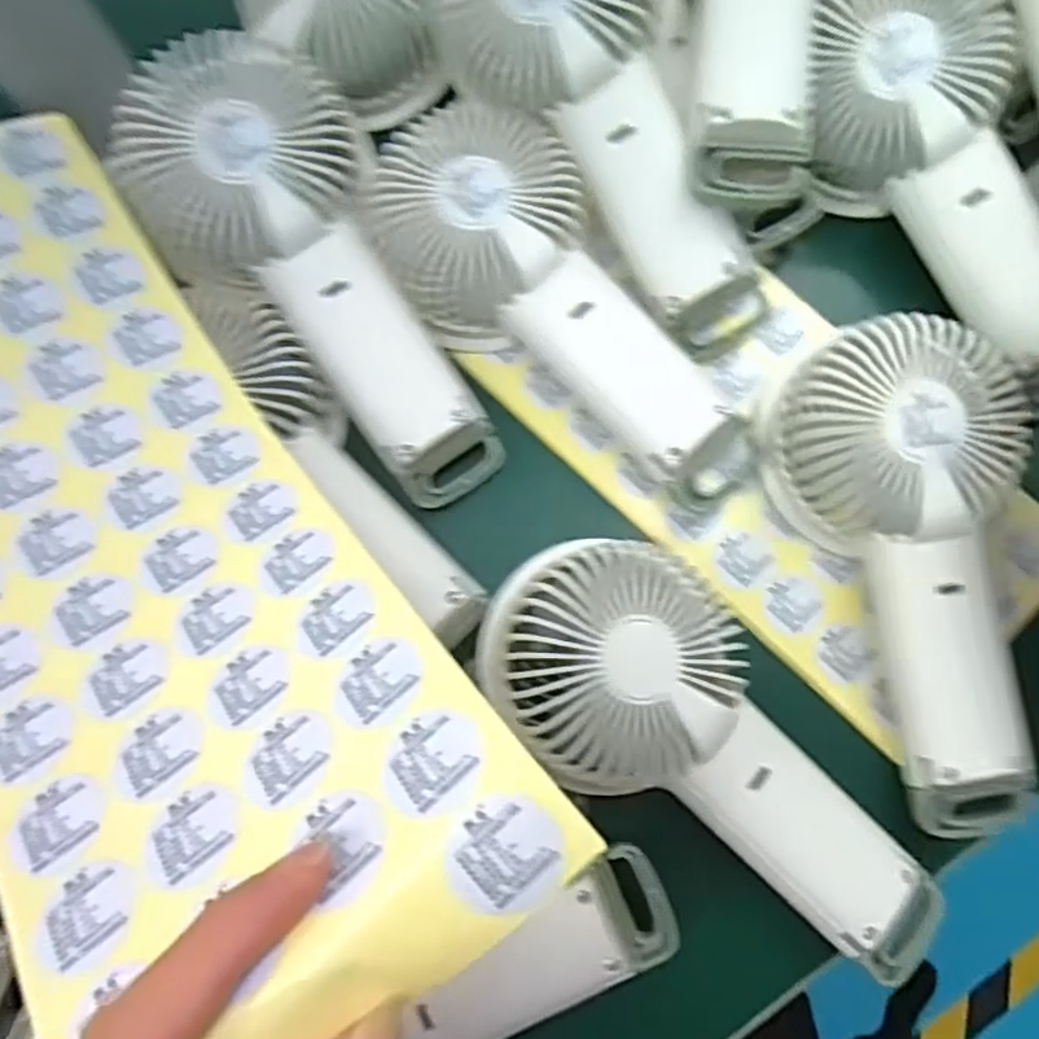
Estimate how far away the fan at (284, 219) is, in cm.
29.2
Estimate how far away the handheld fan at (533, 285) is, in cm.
29.6
